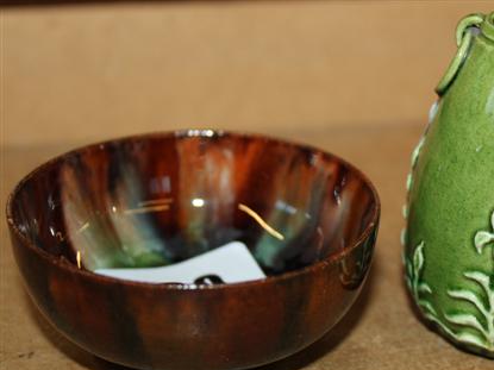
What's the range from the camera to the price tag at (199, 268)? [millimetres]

The price tag at (199, 268) sits about 557 mm away.

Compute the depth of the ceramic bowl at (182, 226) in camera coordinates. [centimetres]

It's about 56.9 cm away.

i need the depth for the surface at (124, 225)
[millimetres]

560 mm from the camera.

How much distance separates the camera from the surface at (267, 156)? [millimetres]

Maybe 564 mm.

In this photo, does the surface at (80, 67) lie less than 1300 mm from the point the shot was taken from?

yes

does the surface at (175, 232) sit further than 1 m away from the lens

no

